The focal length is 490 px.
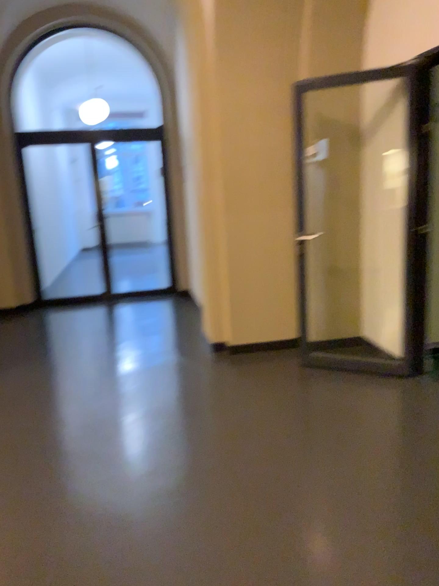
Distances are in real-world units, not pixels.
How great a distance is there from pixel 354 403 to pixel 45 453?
6.36 feet

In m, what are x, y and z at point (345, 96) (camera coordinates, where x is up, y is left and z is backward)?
(1.52, -1.01, -3.92)

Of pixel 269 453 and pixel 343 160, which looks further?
pixel 343 160

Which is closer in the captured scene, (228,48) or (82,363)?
(228,48)

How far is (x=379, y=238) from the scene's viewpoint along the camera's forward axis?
12.9ft

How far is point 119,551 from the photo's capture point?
2025 millimetres

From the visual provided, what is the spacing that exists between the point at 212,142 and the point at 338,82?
3.61 ft

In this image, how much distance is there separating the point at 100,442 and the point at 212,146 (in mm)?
2454

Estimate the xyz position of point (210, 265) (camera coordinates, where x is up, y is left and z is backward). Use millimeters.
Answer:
(181, 70, -4215)

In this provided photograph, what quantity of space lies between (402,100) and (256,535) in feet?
10.3

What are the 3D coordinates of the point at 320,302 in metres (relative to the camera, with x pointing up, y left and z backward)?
(-0.13, -0.83, -4.02)

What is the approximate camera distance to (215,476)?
2.49 meters

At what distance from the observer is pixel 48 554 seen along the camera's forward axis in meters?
2.01

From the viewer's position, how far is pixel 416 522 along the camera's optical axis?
2.08 m

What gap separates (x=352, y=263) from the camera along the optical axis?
4012 millimetres

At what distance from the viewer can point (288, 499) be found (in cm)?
227

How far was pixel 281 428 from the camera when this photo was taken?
2939mm

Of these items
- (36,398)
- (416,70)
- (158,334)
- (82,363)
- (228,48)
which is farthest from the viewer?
(158,334)

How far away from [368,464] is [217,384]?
1.38 metres

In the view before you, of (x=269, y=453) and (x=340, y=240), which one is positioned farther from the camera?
(x=340, y=240)

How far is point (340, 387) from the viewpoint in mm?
3484

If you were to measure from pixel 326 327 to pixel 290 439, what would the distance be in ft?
4.92

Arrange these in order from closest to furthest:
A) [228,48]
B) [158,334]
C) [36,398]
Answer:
1. [36,398]
2. [228,48]
3. [158,334]
